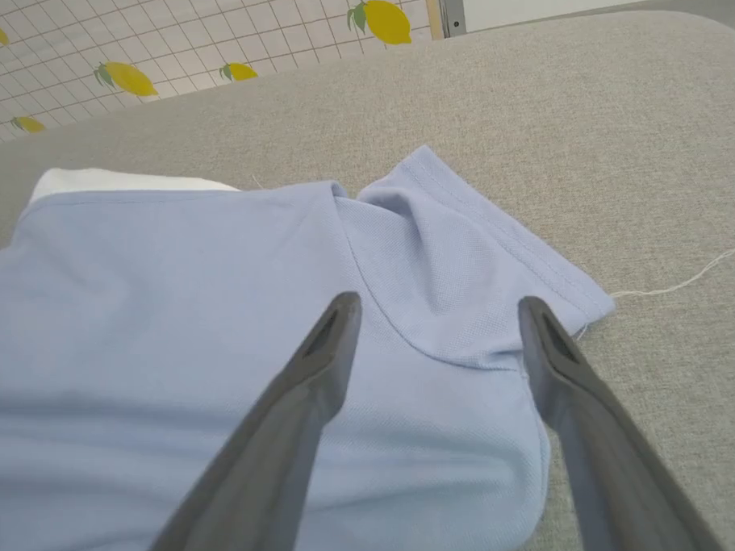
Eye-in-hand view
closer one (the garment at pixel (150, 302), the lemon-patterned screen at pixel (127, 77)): garment
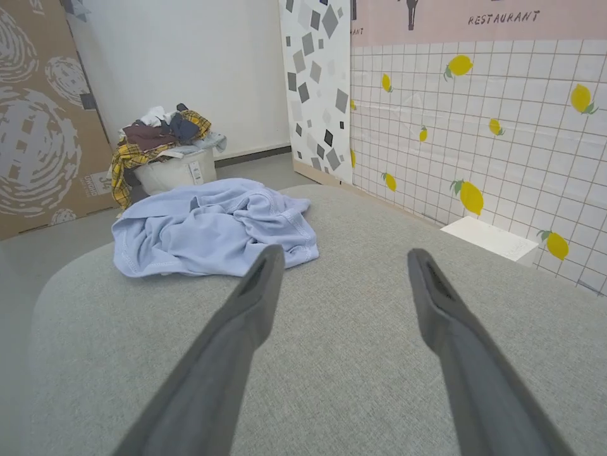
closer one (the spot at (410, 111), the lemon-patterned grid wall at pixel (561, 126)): lemon-patterned grid wall at pixel (561, 126)
